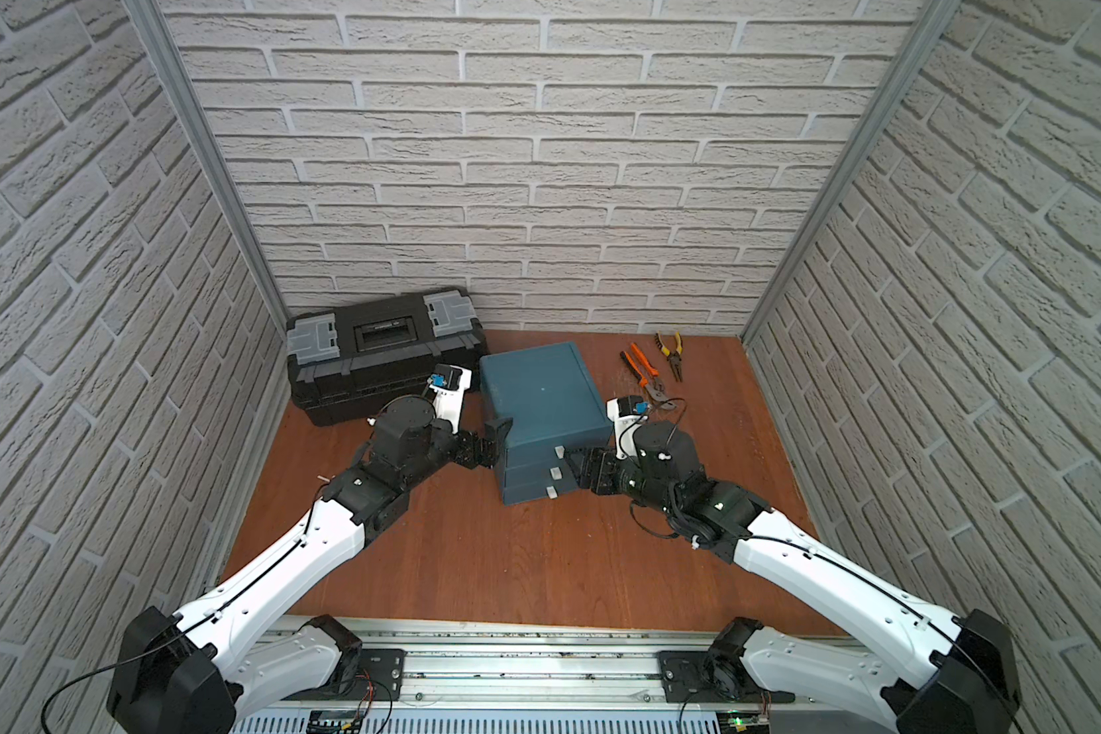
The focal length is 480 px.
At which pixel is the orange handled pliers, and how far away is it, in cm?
(657, 391), 111.7 cm
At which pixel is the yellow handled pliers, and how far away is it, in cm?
(674, 356), 118.8 cm
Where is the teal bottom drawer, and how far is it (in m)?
(548, 488), 0.923 m
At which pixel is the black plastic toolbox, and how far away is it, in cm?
(356, 364), 94.2 cm
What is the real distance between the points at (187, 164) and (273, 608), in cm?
79.8
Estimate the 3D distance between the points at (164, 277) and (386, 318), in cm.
39.0
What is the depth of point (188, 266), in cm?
85.9
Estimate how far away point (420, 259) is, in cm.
110.2
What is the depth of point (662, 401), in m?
1.095
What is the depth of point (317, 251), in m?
1.083
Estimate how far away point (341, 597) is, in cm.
83.3
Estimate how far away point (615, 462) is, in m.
0.691
